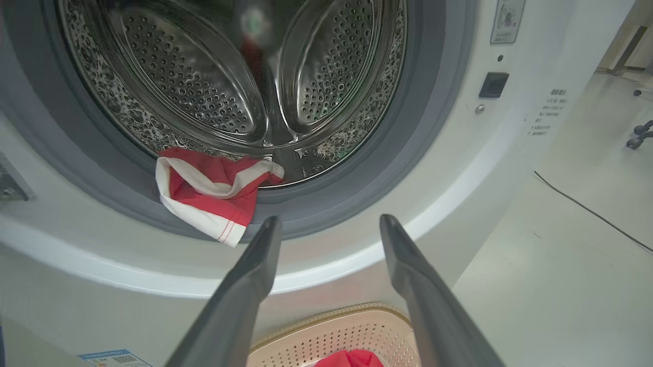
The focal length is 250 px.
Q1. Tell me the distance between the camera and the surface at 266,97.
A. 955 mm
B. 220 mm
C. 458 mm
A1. C

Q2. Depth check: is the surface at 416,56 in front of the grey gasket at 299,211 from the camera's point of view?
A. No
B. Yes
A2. B

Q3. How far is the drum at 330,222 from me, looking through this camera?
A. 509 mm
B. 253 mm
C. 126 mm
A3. B

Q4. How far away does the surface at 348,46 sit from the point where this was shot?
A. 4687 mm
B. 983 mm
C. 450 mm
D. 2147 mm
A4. C

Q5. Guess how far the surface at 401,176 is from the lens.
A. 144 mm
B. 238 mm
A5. B

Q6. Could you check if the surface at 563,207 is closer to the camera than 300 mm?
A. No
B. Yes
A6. A

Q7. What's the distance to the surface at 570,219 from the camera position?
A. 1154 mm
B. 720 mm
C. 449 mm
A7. B

